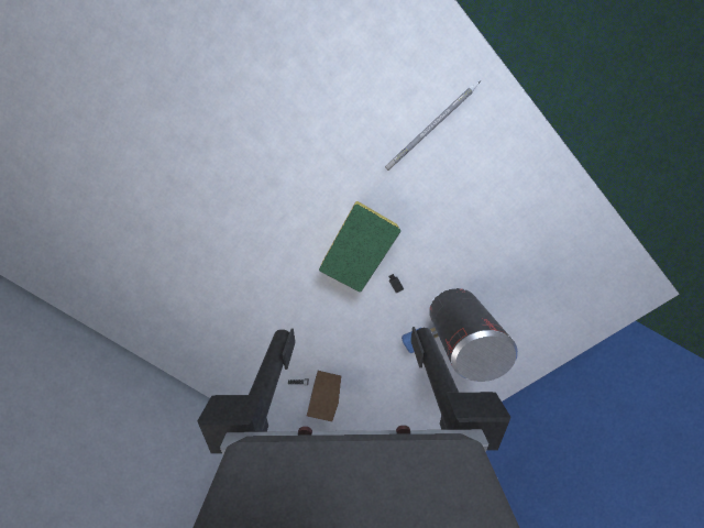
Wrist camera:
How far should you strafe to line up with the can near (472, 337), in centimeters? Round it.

13 cm right, roughly.

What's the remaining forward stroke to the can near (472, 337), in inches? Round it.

Around 4 in to go.

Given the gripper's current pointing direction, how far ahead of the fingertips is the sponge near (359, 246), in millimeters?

I'd say 178 mm.

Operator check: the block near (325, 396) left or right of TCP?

Pretty sure it's left.

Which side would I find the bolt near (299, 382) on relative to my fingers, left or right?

Left, as far as I can tell.

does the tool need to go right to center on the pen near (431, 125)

yes

